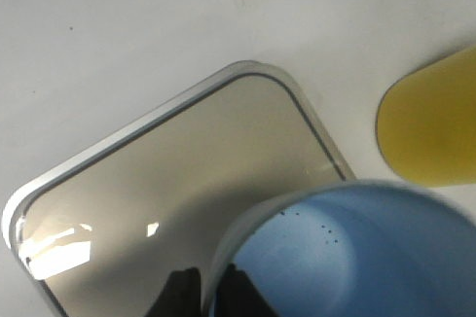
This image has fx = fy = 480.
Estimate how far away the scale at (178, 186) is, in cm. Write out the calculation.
Real span ≈ 14.0 cm
Edges: (38, 291), (308, 103)
Apparent span = √((308 - 38)² + (291 - 103)²) = 329 px
Depth = focal length · real span / apparent span = 480 · 14.0 / 329 = 20.4 cm
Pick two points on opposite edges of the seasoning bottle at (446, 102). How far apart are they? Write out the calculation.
Real span ≈ 6.1 cm
Edges: (446, 56), (446, 186)
Apparent span = 186 - 56 = 130 px
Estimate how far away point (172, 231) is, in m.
0.200
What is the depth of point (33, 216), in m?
0.193
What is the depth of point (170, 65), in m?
0.240
